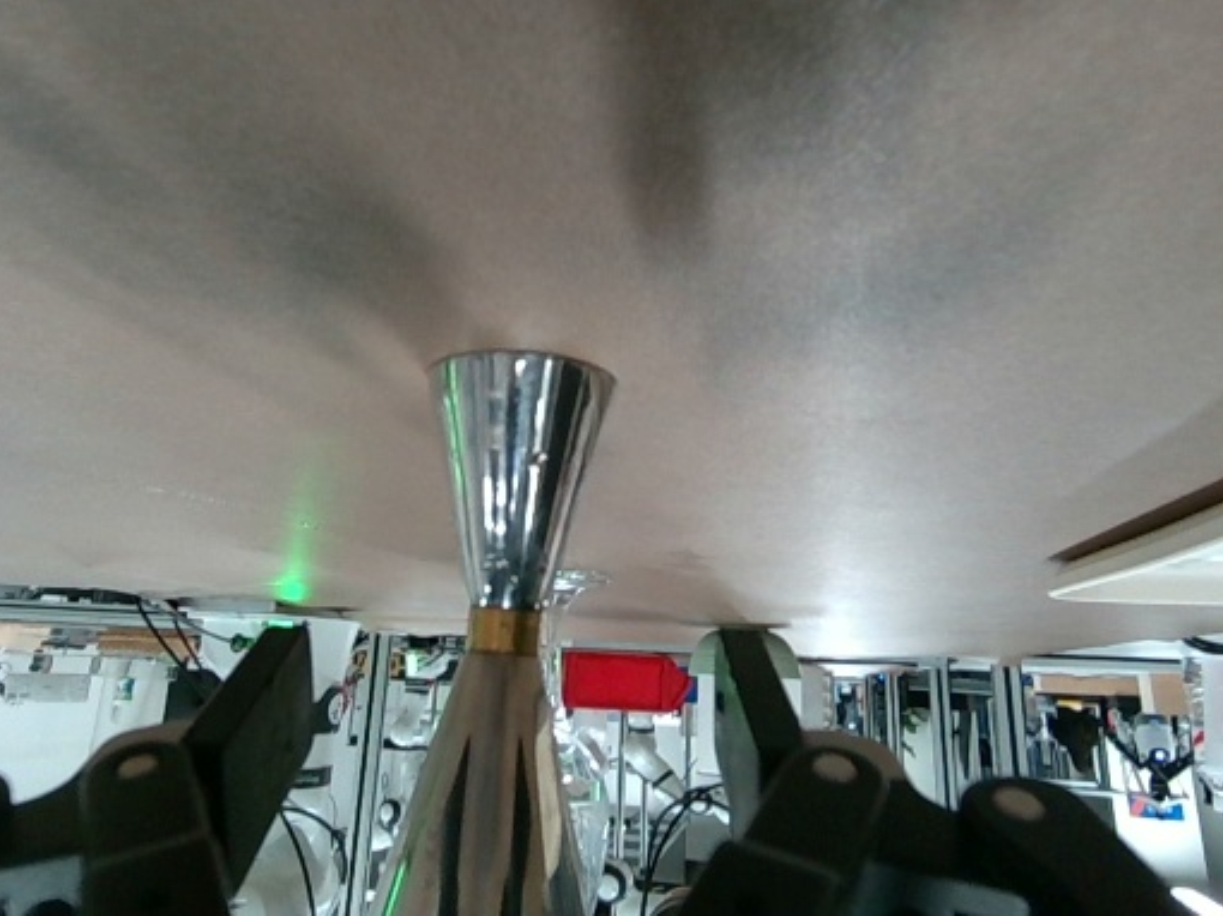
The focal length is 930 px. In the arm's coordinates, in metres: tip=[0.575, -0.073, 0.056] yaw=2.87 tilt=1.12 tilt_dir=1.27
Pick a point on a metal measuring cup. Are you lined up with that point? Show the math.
Metal measuring cup: pixel (516, 487)
Going straight down, the gripper lands at: (510, 702)
Error right in the image ≈ -0.001 m
Error up in the image ≈ -0.004 m
Image right, in the arm's axes = (cos(yaw), sin(yaw)) = (cos(2.87), sin(2.87)) = (-0.963, 0.268)
Image up, in the arm's axes = (-sin(yaw), cos(yaw)) = (-0.268, -0.963)
Move = error right × image right + error up × image up = -0.001 × (-0.963, 0.268) + (-0.004) × (-0.268, -0.963) = (0.002, 0.004) m
New position = tip + move = (0.575, -0.073) + (0.002, 0.004) = (0.577, -0.069) m
Length of the move = √(0.002² + 0.004²) = 0.004 m
Lined up (within 0.02 m)? 0.004 < 0.02, so yes
